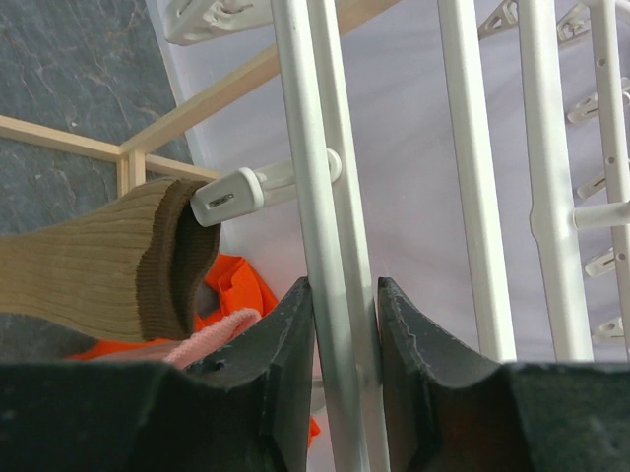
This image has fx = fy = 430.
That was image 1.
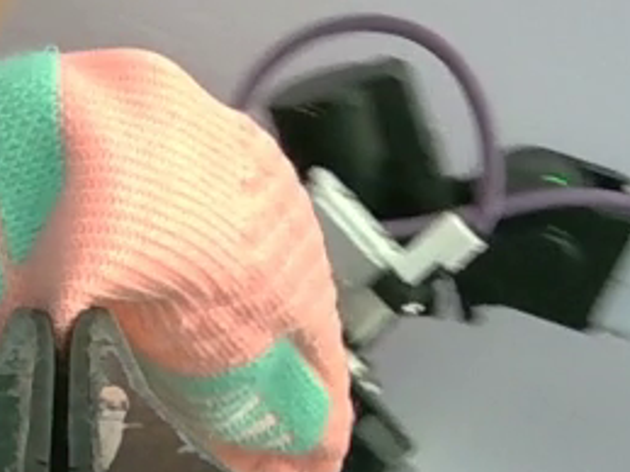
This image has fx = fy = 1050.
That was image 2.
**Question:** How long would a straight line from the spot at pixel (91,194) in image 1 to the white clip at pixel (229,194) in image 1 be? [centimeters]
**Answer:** roughly 41.7cm

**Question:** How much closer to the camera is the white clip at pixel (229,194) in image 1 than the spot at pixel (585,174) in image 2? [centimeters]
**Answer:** 36.0cm

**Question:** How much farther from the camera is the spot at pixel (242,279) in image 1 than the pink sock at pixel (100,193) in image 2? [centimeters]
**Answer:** 43.9cm

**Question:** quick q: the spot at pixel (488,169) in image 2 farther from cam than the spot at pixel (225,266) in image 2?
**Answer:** yes

